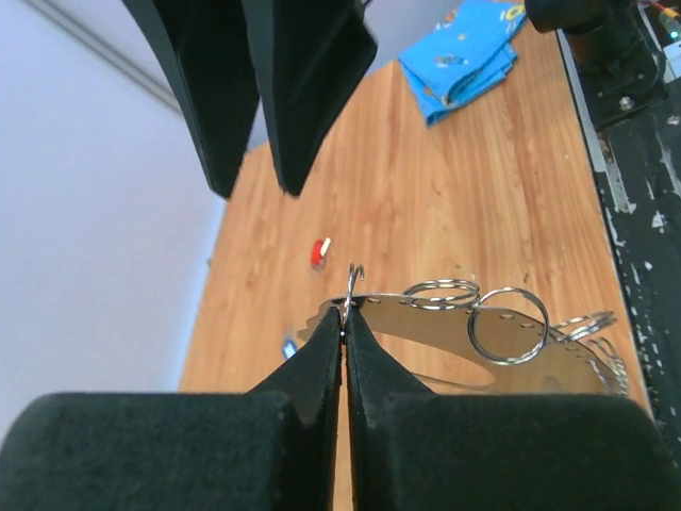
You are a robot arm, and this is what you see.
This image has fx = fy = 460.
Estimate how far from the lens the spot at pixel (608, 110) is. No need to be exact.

Roughly 48 cm.

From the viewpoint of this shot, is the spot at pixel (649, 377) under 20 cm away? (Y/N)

N.

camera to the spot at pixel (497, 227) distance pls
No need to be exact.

Roughly 51 cm.

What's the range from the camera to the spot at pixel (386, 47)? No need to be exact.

Roughly 86 cm.

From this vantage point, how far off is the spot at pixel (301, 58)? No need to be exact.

Roughly 18 cm.

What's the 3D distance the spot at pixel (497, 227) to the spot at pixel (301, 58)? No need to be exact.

Roughly 38 cm.

